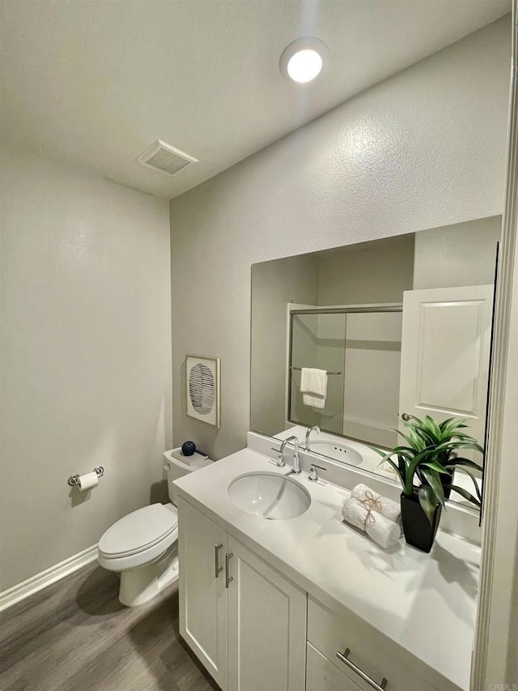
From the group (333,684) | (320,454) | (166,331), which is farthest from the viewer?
(166,331)

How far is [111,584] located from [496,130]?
111 inches

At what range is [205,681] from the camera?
123cm

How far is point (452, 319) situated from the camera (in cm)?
105

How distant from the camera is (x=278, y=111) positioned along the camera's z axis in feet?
4.28

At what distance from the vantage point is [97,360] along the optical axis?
1.86 metres

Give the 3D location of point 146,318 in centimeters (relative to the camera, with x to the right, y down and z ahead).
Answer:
(-83, -20, 208)

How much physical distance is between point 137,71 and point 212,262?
938mm

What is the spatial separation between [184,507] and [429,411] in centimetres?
111

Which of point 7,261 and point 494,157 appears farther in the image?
point 7,261

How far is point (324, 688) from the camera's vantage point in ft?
2.64

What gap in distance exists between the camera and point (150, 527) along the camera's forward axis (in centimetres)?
160

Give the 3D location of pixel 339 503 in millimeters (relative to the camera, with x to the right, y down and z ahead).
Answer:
(334, 654, 1181)

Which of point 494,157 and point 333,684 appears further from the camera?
point 494,157

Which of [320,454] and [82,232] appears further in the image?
[82,232]

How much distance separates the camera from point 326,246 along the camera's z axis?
1349mm

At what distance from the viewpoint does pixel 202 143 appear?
1.52 m

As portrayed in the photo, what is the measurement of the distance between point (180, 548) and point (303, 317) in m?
1.23

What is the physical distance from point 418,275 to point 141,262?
1.75 metres

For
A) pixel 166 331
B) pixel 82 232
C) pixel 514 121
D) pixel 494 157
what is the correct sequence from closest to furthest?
pixel 514 121 → pixel 494 157 → pixel 82 232 → pixel 166 331

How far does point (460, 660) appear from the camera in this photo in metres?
0.62

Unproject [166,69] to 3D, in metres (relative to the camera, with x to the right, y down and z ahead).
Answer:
(-0.36, -1.06, 1.09)

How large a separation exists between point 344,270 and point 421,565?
1115 millimetres
